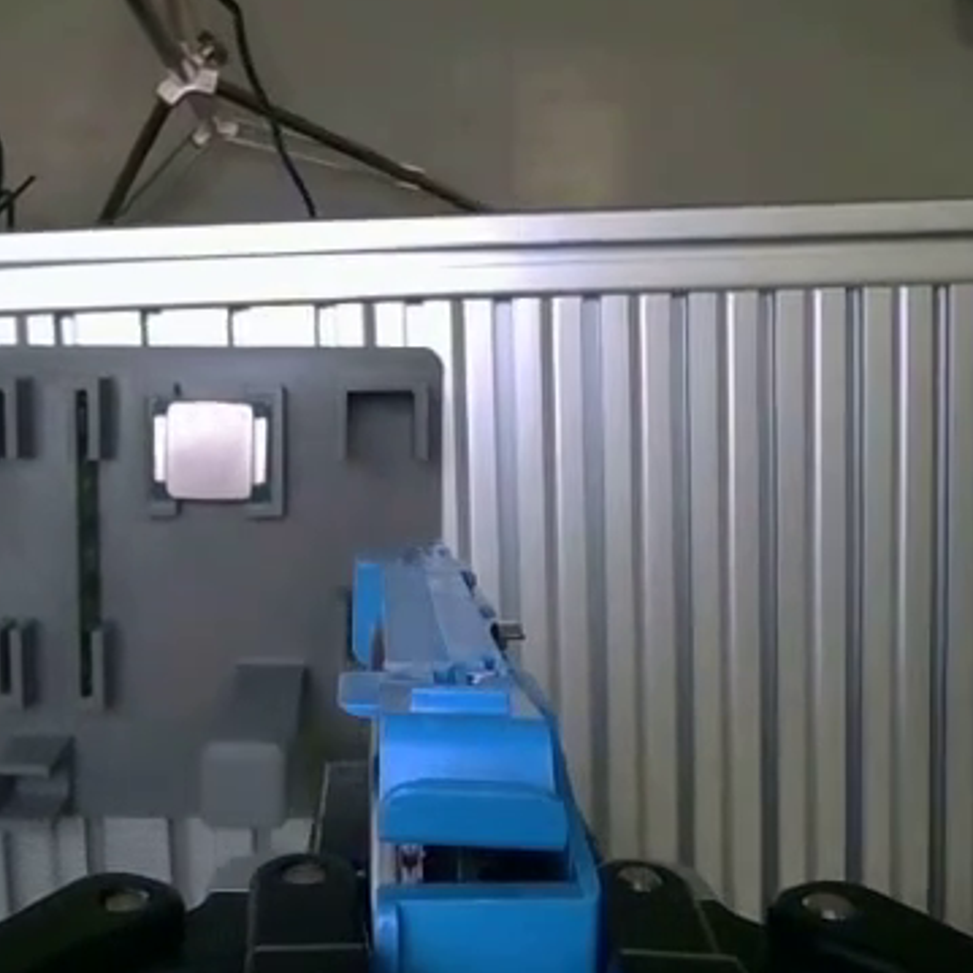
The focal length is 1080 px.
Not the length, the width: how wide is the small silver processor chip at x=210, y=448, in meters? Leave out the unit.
0.046
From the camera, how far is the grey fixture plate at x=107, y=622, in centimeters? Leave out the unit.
48.3
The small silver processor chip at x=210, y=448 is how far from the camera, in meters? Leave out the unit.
0.472
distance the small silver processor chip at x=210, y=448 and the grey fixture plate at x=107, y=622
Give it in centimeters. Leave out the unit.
9.2
